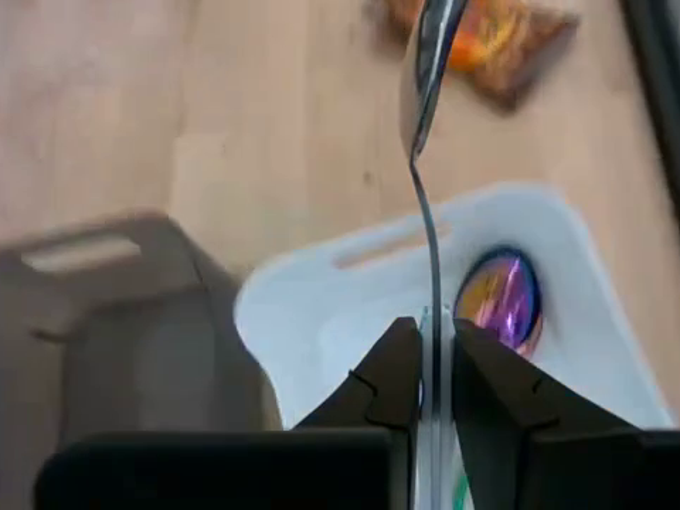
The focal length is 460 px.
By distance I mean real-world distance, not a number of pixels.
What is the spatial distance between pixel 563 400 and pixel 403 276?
0.524 feet

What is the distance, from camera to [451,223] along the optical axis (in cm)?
19.0

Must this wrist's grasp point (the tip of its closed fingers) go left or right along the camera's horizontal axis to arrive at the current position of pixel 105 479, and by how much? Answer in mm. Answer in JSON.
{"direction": "left", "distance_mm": 40}

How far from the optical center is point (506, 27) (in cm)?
26.9

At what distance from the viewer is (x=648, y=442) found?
0.03 m

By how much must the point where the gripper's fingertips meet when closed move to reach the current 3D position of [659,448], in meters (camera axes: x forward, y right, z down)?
(-0.075, 0.002, -0.005)

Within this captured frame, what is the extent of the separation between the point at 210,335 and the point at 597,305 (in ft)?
0.67

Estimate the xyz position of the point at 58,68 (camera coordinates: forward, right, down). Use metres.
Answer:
(0.374, -0.215, -0.144)

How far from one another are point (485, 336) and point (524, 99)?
0.745ft

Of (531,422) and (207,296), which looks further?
(207,296)

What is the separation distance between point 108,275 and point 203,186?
0.275ft

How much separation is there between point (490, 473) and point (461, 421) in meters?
0.02

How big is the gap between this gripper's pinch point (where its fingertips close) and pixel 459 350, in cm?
2.2

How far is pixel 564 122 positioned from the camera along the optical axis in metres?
0.26

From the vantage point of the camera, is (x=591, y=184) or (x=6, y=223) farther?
(x=6, y=223)

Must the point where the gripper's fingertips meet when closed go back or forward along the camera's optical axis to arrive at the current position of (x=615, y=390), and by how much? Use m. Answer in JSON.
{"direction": "forward", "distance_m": 0.062}

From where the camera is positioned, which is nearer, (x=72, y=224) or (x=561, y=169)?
(x=561, y=169)

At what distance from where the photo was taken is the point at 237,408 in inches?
10.03

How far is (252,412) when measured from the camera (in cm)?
25.2

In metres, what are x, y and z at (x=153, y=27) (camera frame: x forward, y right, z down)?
(0.364, -0.141, -0.174)

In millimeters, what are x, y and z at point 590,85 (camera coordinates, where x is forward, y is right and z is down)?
(262, 151, -103)

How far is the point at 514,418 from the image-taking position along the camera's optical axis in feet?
0.19

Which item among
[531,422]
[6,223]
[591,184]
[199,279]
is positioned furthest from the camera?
[6,223]

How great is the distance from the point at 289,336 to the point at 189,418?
0.296ft

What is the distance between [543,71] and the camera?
10.63 inches

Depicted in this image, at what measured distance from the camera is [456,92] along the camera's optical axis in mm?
283

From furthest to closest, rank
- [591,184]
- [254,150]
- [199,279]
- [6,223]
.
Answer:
[6,223], [254,150], [199,279], [591,184]
